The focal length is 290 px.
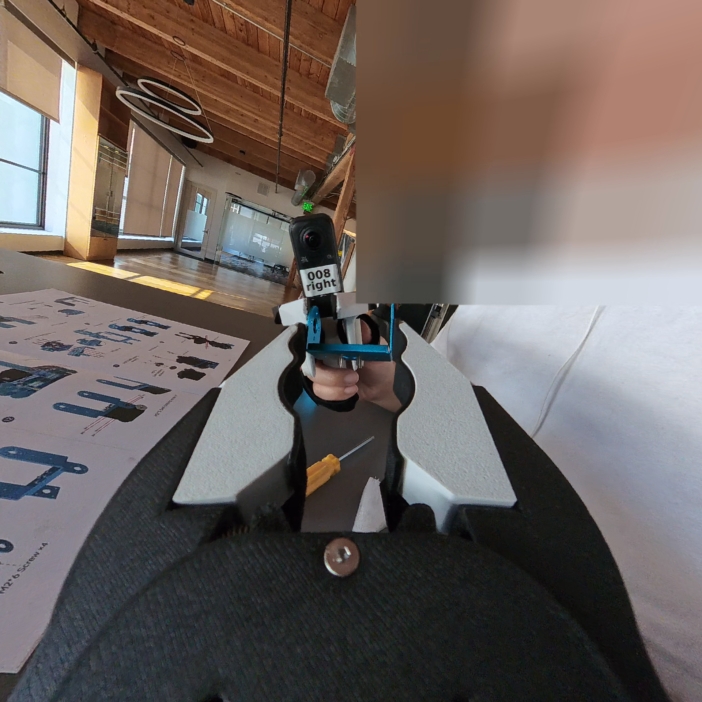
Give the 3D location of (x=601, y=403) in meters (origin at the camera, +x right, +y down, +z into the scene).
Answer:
(0.165, 0.035, 0.194)

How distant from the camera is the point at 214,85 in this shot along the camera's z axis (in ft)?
14.379

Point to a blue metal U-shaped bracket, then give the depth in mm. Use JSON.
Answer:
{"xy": [349, 352], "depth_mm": 142}

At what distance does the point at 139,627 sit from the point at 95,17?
6948mm

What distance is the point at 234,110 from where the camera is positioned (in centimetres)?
495.4

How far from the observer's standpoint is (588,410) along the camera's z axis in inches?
7.85

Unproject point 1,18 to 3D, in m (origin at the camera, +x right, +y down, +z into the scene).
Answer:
(-3.780, -3.598, 3.183)

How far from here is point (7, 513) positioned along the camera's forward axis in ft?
0.467

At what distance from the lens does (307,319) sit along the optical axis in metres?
0.163

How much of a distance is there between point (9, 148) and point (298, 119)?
12.928 feet

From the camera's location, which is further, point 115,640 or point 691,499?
point 691,499

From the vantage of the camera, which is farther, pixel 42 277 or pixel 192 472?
pixel 42 277

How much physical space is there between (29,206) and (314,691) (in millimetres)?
6958

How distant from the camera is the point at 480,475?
6.7 centimetres

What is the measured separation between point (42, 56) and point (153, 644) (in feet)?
21.601

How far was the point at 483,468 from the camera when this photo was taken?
2.69 inches

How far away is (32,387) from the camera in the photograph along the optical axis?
0.696 ft

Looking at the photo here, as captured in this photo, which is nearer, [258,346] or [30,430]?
[30,430]

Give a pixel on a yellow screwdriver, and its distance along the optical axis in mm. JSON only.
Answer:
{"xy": [323, 474], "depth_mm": 224}
